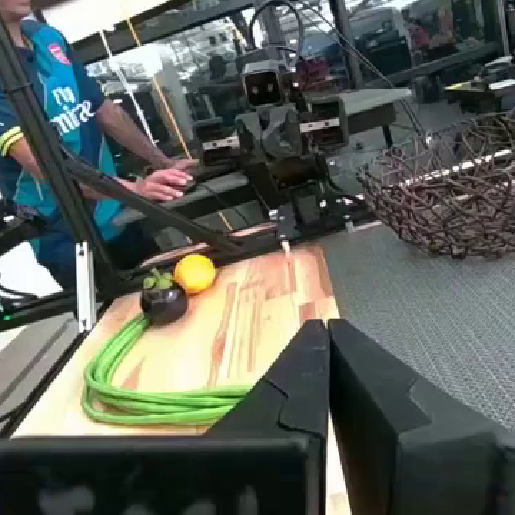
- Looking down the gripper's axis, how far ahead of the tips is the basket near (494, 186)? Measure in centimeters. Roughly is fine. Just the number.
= 34
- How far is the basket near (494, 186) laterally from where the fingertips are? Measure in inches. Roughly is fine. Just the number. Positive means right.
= +7
